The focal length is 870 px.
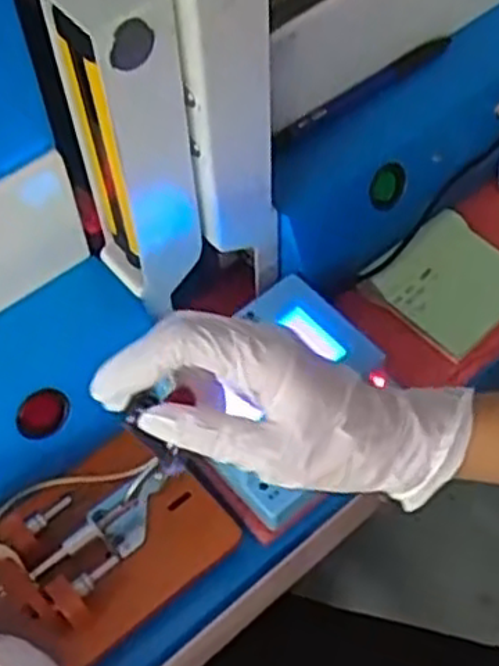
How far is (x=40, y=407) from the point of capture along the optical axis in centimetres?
43.2

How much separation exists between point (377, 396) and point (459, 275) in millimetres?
164

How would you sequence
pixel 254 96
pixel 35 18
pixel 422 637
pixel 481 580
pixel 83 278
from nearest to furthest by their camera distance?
1. pixel 35 18
2. pixel 254 96
3. pixel 83 278
4. pixel 422 637
5. pixel 481 580

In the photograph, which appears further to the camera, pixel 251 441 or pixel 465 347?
pixel 465 347

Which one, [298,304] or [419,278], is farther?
[419,278]

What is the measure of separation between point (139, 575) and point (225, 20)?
0.872 ft

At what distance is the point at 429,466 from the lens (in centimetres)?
38.0

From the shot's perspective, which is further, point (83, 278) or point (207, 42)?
point (83, 278)

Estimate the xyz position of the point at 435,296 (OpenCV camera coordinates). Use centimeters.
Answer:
(11.0, -2.2, 51.4)

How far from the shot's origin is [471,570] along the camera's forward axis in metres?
1.025

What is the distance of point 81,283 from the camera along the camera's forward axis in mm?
454

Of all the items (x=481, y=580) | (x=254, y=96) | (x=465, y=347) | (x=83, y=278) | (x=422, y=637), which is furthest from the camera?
(x=481, y=580)

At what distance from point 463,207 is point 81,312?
0.814 ft

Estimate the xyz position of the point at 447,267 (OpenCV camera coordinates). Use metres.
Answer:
(0.118, -0.039, 0.522)

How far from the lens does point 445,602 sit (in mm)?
1046

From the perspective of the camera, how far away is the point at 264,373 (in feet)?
1.180

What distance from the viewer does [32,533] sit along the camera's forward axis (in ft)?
1.399

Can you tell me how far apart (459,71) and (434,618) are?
2.399 ft

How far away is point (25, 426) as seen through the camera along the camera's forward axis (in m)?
0.432

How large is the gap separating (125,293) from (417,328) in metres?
0.174

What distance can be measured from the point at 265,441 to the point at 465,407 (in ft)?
0.314

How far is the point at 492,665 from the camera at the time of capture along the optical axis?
1.832ft

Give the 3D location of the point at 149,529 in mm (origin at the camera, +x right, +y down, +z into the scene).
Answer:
(-52, 101, 448)
